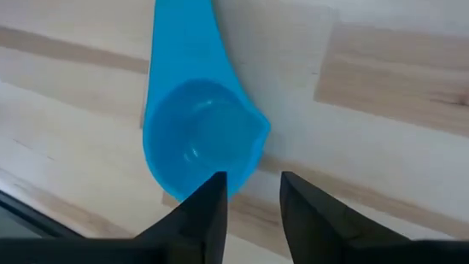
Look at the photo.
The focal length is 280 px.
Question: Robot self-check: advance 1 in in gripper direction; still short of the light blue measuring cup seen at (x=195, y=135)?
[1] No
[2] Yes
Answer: 2

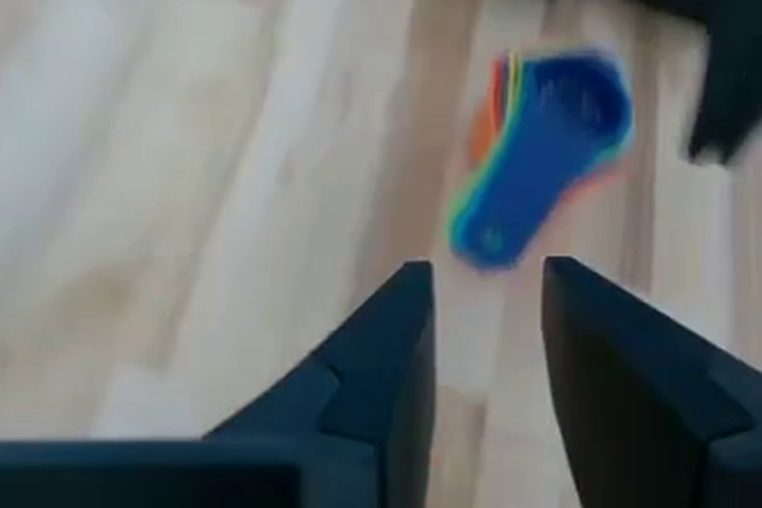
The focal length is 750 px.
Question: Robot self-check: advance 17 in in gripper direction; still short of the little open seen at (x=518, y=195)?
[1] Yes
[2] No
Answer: 2

